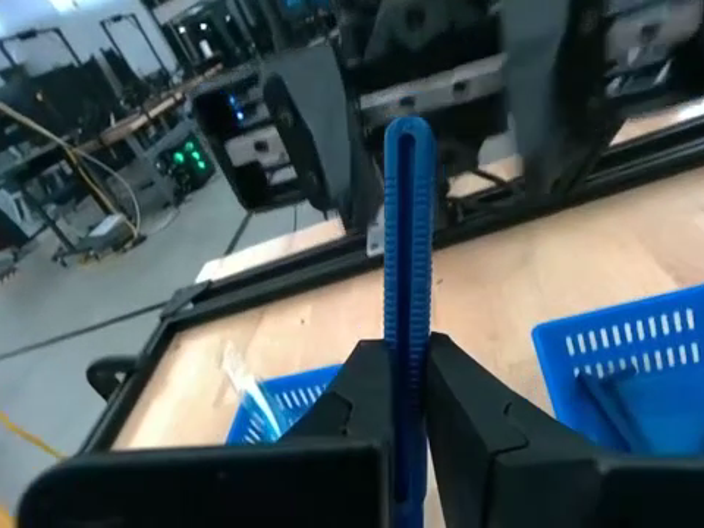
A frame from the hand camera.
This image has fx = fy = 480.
Query: distance camera the spot at (85, 175)
Result: It's about 417cm away.
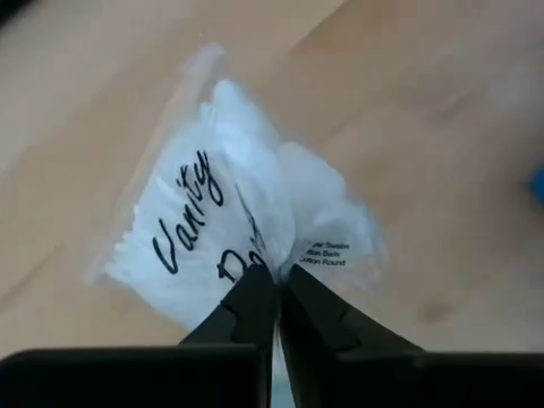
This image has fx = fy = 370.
Query: distance camera the spot at (83, 122)
Result: It's about 18cm away.
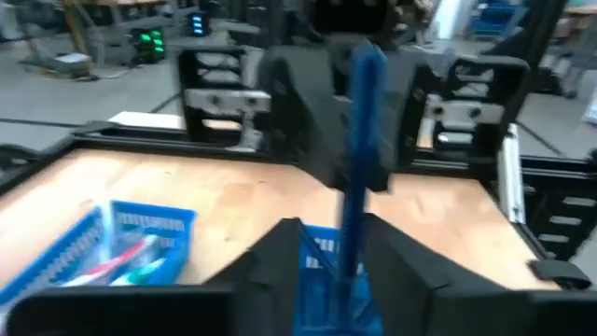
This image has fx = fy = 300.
Query: distance camera the spot at (459, 108)
Result: It's about 16cm away.
